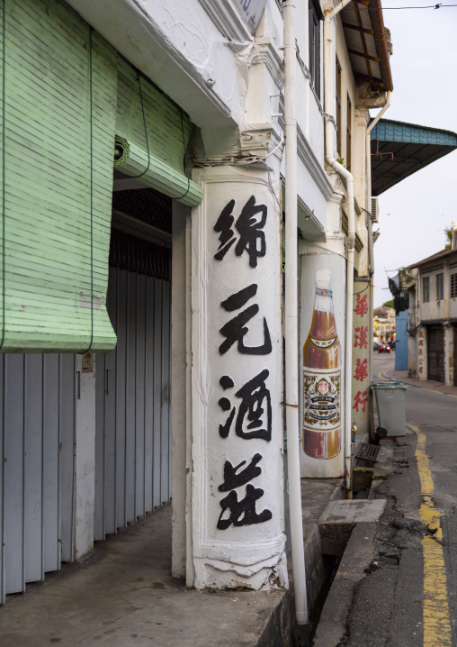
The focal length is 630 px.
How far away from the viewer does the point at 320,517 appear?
21.5 ft

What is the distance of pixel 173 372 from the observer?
15.1 ft

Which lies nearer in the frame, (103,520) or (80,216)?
(80,216)

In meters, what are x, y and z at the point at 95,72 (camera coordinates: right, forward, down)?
(-0.66, 3.15, -1.25)

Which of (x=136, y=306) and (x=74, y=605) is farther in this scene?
(x=136, y=306)

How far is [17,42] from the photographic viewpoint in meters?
2.53

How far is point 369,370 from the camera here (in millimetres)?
13672

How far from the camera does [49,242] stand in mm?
2740

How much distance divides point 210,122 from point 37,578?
3.41m

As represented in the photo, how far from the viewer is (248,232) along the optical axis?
4.35m

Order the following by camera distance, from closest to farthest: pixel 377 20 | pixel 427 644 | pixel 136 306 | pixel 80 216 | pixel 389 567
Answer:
pixel 80 216 < pixel 427 644 < pixel 389 567 < pixel 136 306 < pixel 377 20

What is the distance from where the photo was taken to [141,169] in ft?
11.6

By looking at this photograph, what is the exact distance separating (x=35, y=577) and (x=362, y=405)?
958 centimetres

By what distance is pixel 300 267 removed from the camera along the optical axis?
348 inches

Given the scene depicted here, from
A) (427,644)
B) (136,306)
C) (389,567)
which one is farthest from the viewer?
(136,306)

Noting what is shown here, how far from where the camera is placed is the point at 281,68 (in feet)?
15.7

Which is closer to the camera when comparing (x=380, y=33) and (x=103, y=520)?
(x=103, y=520)

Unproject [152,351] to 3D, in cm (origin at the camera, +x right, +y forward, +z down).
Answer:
(-81, 668, 30)

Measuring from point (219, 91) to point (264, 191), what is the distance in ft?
2.54

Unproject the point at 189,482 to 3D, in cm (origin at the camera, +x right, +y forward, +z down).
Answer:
(-27, 436, 110)

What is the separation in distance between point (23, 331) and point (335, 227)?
6784mm

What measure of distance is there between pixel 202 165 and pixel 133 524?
3534 mm

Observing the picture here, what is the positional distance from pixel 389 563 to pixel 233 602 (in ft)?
6.49
